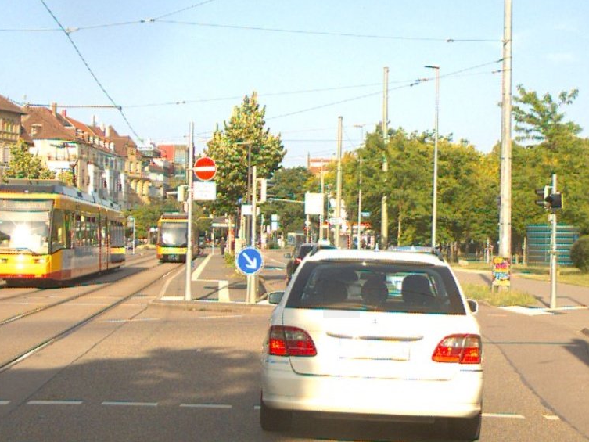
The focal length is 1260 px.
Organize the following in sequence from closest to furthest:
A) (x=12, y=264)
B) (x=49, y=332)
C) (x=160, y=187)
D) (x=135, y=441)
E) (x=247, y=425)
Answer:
(x=135, y=441) → (x=247, y=425) → (x=49, y=332) → (x=160, y=187) → (x=12, y=264)

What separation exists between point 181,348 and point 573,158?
143 ft

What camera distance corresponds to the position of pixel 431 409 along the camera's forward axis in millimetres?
8974

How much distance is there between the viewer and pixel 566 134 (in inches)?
2372

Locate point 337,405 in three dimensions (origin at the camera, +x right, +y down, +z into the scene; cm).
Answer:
(31, 126, 901)

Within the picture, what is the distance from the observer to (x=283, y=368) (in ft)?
29.8

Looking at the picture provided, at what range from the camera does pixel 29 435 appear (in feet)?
32.0

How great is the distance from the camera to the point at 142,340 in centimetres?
1951

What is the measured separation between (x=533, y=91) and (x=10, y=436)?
5217cm

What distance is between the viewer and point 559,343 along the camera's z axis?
2164 cm

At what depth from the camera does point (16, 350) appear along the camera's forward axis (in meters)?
17.5

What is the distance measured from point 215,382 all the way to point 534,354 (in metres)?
6.91

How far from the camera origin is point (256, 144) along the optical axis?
154 ft

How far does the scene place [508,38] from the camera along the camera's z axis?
4203 cm

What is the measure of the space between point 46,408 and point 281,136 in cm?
3589

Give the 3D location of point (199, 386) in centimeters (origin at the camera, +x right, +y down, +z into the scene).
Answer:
(-101, 169, 1351)

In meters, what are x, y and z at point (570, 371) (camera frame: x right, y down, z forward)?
(3.63, 1.89, 16.53)

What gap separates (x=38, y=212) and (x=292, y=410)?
33316 mm

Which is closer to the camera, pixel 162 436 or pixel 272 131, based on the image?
pixel 162 436

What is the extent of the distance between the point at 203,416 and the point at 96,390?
2.22 metres

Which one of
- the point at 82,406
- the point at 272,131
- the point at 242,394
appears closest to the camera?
the point at 82,406

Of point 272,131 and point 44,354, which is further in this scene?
point 272,131

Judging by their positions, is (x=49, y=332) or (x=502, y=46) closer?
(x=49, y=332)
